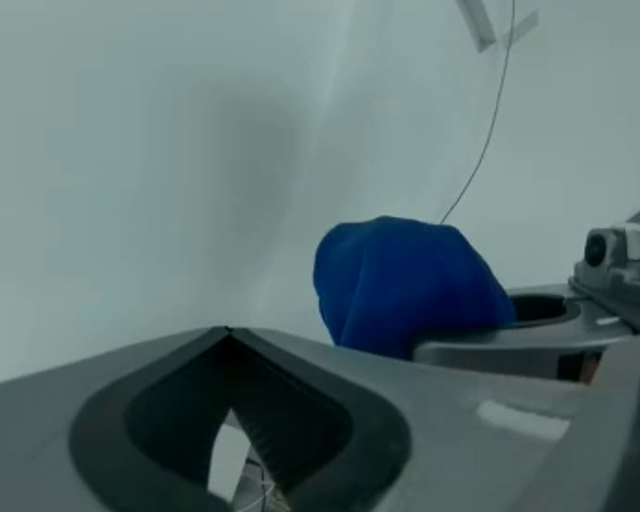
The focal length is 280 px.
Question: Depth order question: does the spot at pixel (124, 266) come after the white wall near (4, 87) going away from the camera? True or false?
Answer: true

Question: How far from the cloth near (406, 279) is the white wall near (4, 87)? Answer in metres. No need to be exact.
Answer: 0.44 m

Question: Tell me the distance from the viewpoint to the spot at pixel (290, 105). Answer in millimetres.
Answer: 490 mm

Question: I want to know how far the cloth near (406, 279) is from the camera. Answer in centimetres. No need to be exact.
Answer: 14 cm

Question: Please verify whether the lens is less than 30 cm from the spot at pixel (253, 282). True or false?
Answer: false

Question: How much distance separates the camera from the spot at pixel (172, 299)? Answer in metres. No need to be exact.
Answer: 0.51 m

